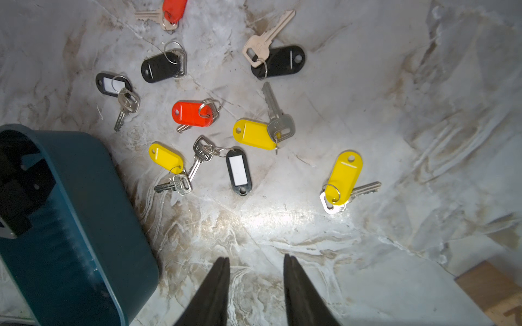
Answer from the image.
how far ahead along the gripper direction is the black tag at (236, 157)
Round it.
About 11 cm.
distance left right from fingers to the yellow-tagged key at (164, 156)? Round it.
11 cm left.
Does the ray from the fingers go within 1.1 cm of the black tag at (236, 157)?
No.
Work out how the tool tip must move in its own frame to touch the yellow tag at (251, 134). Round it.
1 cm left; 3 cm up; 11 cm forward.
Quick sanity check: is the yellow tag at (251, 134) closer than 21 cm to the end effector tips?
Yes.
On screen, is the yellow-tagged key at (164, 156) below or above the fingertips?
Above.
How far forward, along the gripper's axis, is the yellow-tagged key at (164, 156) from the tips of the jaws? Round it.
About 13 cm.
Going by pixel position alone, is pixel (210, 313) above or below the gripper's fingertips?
Below.
